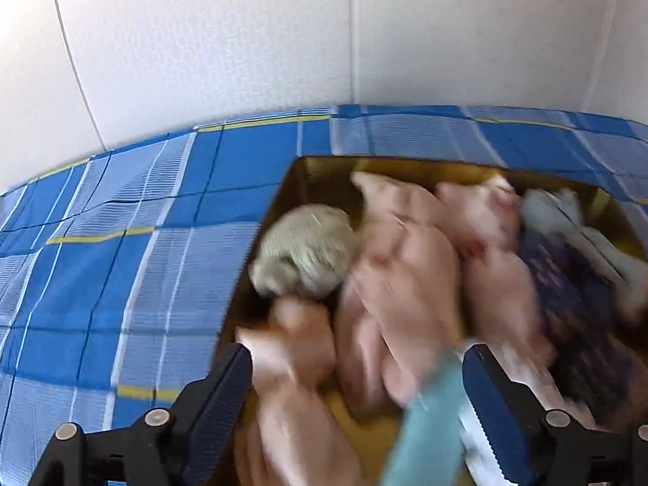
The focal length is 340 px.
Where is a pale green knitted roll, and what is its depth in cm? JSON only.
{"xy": [303, 251], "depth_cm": 18.8}
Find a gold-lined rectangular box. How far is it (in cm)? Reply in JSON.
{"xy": [303, 178], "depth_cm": 27.4}
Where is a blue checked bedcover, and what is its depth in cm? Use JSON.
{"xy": [80, 267], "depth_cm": 25.2}
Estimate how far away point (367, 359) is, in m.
0.165
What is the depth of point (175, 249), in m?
0.267
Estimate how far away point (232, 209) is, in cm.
30.2
